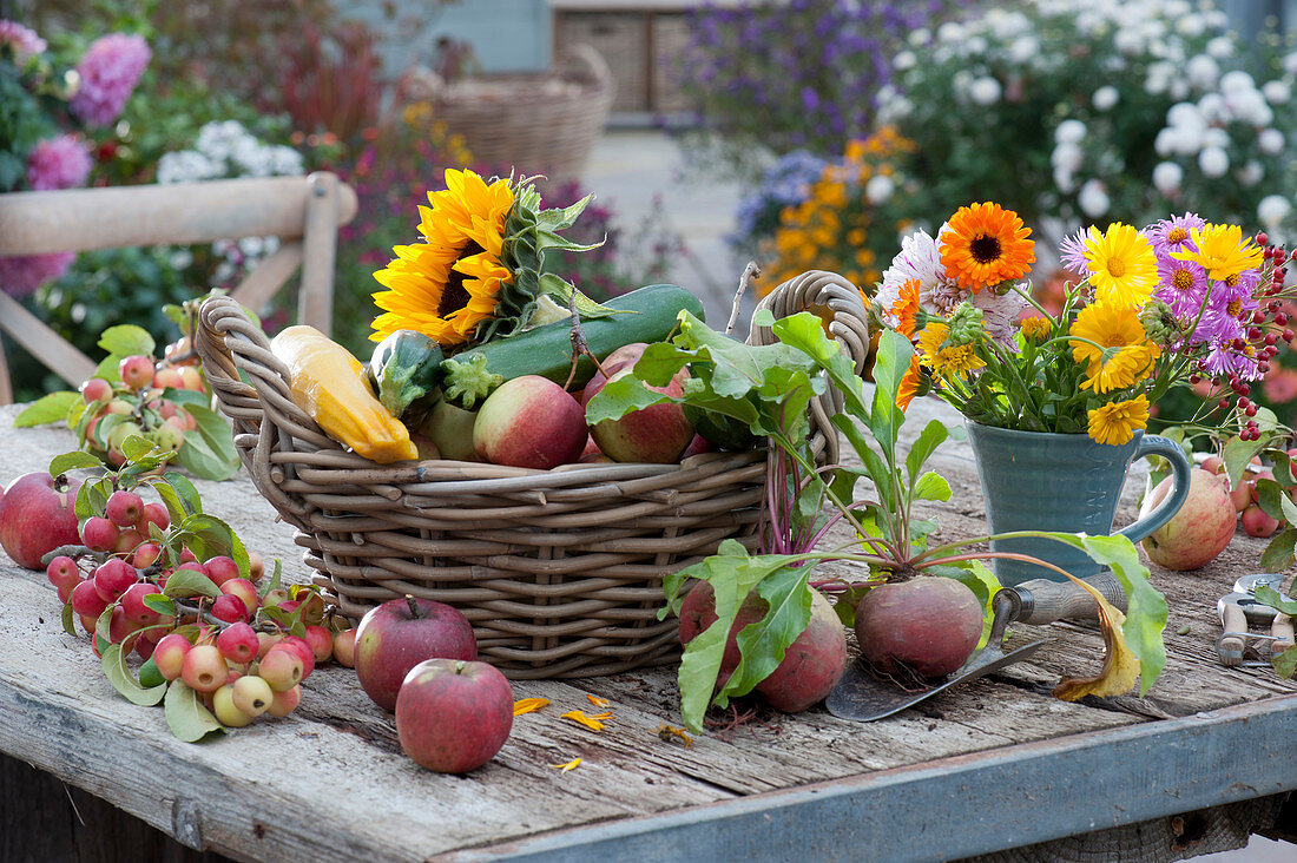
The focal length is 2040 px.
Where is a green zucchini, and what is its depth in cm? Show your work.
Position in the image: (558, 344)
Opposite edges: (443, 381), (698, 300)
Span in the image = √((698 - 443)² + (381 - 300)²) = 268 px
True span ≈ 17.3 cm
Depth = focal length · true span / span in the image = 2040 · 17.3 / 268 = 131.7 cm
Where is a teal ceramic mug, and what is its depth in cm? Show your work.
Position in the image: (1062, 493)
Opposite edges: (987, 501), (1187, 480)
Span in the image = √((1187 - 987)² + (501 - 480)²) = 201 px
True span ≈ 13.2 cm
Depth = focal length · true span / span in the image = 2040 · 13.2 / 201 = 134.0 cm
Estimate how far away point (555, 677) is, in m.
1.277
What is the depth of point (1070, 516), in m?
1.344
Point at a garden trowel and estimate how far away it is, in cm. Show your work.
Position in the image: (988, 658)
Opposite edges: (830, 712), (1116, 580)
Span in the image = √((1116 - 830)² + (712 - 580)²) = 315 px
True span ≈ 19.7 cm
Depth = focal length · true span / span in the image = 2040 · 19.7 / 315 = 127.6 cm
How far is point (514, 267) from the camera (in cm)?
132.1
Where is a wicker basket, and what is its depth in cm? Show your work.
Position in the image: (507, 520)
Opposite edges: (263, 494), (834, 459)
Span in the image = √((834 - 263)² + (494 - 459)²) = 572 px
True span ≈ 34.6 cm
Depth = focal length · true span / span in the image = 2040 · 34.6 / 572 = 123.4 cm
